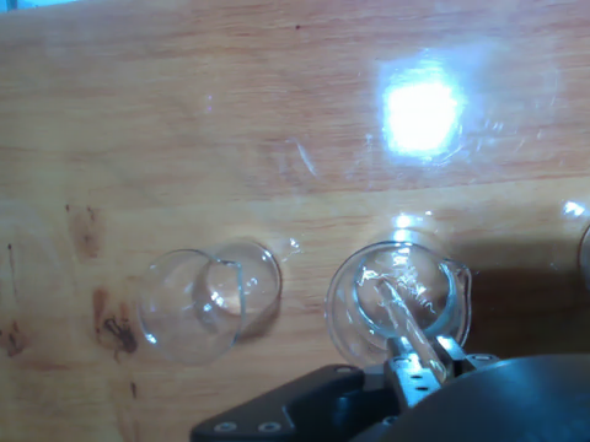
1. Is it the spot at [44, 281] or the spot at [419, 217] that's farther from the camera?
spot at [44, 281]
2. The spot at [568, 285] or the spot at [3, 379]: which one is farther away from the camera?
spot at [3, 379]
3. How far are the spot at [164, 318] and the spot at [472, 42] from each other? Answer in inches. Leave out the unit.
12.3
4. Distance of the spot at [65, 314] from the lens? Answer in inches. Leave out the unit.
18.8
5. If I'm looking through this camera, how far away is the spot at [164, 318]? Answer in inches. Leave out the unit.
17.9
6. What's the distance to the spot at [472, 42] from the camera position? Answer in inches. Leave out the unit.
14.9
